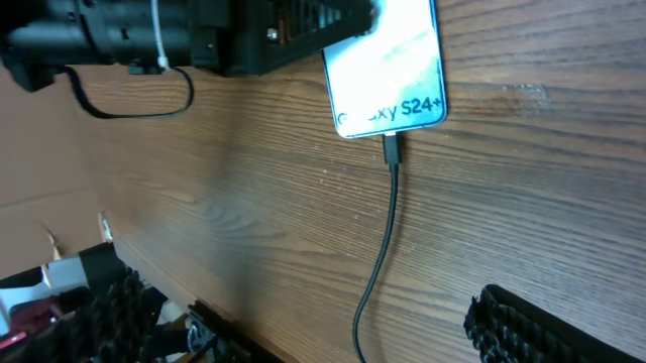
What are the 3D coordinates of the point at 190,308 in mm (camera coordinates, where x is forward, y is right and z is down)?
(555, -221, 219)

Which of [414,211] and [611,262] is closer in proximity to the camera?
[611,262]

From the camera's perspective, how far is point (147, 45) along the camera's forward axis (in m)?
0.177

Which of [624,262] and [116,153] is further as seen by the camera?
[116,153]

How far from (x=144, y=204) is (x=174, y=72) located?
0.303 meters

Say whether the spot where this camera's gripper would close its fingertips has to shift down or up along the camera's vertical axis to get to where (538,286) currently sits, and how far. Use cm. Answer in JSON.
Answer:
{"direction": "down", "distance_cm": 3.2}

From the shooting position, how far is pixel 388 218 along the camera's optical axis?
10.34 inches

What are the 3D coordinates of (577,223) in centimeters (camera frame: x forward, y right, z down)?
(18.1, 14.4, 2.4)

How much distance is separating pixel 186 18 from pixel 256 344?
17.28 inches

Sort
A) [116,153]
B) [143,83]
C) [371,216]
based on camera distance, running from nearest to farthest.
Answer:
[371,216] < [143,83] < [116,153]

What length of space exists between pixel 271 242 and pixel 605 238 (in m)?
0.293

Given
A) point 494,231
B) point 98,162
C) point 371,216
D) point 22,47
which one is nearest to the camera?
point 22,47

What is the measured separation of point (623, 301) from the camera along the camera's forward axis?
0.178 metres

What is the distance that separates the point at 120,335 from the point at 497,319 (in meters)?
0.094

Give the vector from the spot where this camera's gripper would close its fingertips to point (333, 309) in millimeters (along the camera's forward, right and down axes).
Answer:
(243, 14, 99)

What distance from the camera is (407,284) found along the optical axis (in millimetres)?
269

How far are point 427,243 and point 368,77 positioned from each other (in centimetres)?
13.0

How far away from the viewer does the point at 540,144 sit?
0.182 meters

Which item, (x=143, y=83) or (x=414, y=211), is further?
(x=143, y=83)

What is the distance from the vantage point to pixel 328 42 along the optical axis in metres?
0.203

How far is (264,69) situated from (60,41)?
0.107 meters

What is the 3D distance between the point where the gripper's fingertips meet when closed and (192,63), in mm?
145

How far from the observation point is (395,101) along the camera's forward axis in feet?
0.726

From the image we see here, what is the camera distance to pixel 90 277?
3.081m

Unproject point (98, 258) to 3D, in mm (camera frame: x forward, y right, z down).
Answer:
(3125, -2133, 759)

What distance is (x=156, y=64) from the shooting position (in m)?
0.190

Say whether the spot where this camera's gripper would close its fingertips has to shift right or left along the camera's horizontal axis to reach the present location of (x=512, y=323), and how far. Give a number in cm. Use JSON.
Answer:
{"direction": "right", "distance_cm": 4.7}
